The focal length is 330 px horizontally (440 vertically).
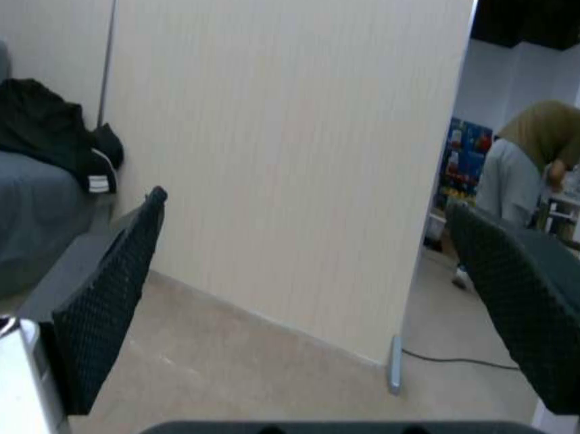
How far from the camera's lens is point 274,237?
4.088 feet

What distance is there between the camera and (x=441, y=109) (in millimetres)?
1133

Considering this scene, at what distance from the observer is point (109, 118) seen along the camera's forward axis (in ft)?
4.183

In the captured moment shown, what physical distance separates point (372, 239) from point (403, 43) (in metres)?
0.520

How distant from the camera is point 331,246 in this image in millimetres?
1223

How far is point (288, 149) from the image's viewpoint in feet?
3.967

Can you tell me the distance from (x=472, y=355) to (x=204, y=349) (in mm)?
1275

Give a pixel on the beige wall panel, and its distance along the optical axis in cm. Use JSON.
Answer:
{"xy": [282, 138], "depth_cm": 120.7}

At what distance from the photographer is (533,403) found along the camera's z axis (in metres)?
1.341

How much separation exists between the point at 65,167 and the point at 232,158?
1.792ft

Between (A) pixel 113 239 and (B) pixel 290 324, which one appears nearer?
(A) pixel 113 239

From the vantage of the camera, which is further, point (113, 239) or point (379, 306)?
point (379, 306)

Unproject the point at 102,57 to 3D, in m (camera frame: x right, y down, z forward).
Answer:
(-0.728, -0.466, 1.252)

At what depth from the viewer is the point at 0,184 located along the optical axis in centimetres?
80.3

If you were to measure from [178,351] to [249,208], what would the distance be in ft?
1.528

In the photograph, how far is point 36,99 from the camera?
118.1 centimetres

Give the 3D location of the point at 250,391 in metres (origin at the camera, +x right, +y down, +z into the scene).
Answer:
(-0.109, 0.360, 0.906)

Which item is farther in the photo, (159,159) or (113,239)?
(159,159)
